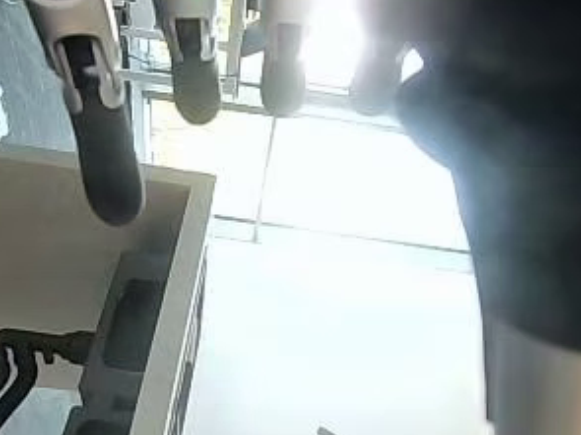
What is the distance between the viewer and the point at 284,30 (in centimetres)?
13.9

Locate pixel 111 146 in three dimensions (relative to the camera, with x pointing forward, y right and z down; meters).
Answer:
(0.140, -0.042, -0.016)

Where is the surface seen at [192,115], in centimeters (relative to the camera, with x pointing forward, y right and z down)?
(18.2, -3.0, -3.1)

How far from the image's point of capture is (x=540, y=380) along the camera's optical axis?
0.218ft

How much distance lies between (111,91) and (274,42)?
40 millimetres

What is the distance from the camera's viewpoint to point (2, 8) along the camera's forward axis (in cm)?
180.7

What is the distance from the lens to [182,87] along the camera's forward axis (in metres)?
0.170

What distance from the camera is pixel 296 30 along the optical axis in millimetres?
139

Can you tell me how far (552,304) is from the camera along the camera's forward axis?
0.201ft

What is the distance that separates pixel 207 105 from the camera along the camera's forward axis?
0.583ft

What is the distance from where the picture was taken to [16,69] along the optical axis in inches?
77.50

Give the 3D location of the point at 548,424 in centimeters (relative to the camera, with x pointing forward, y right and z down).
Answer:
(6.8, 2.9, 2.3)

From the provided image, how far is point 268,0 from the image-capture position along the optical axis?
0.429ft

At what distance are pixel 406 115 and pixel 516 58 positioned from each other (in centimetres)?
1.7
